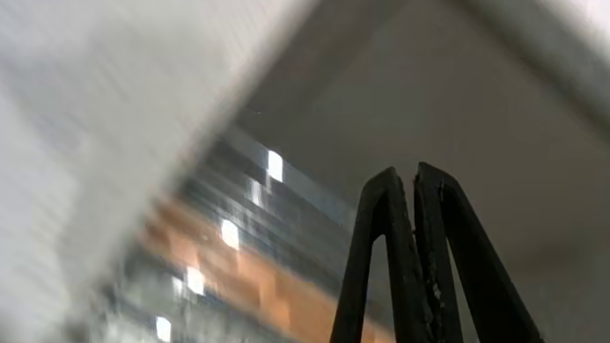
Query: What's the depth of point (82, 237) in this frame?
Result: 23.6 centimetres.
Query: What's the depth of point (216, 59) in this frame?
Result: 28.7 centimetres.
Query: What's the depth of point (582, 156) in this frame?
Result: 44.0 centimetres.
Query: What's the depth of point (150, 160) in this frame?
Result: 25.7 centimetres.
